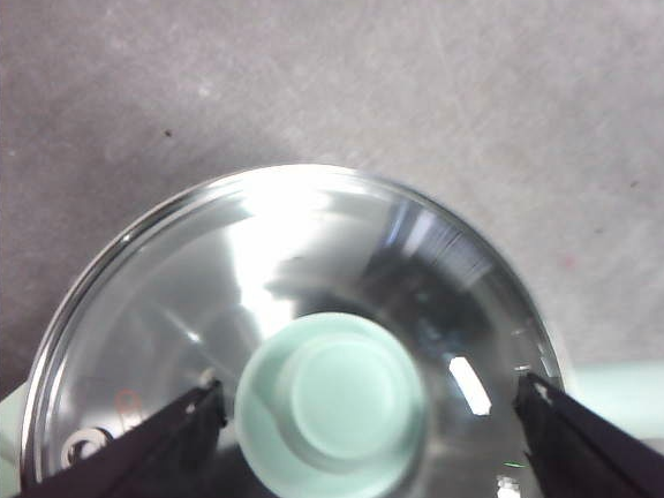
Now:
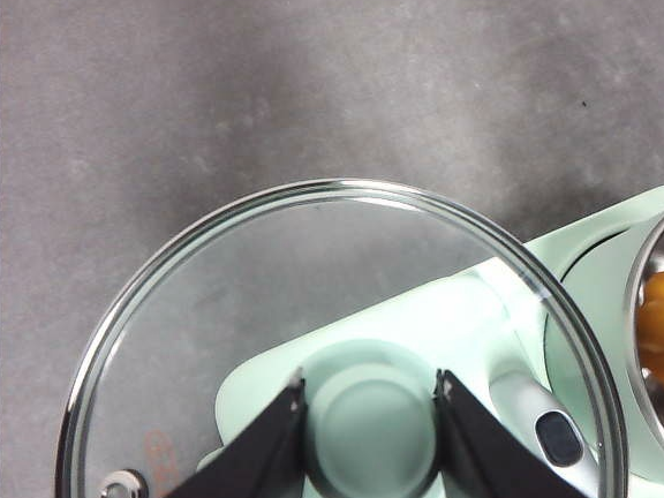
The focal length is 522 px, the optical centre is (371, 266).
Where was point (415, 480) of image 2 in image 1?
moved
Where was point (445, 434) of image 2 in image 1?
on the gripper
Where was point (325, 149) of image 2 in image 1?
out of view
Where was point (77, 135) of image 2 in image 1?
out of view
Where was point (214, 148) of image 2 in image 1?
out of view
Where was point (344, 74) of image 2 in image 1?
out of view
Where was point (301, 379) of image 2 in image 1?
on the gripper
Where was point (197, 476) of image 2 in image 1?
on the gripper
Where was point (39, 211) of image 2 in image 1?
out of view
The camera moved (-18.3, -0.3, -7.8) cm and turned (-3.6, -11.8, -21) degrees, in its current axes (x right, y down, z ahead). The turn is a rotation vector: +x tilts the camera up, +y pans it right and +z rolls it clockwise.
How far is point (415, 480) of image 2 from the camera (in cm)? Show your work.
Same point in image 1: it moved, so can't triangulate
Depth ≈ 10.4 cm
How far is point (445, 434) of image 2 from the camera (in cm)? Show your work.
Same point in image 1: it moves with the camera, so can't triangulate
Depth ≈ 10.6 cm
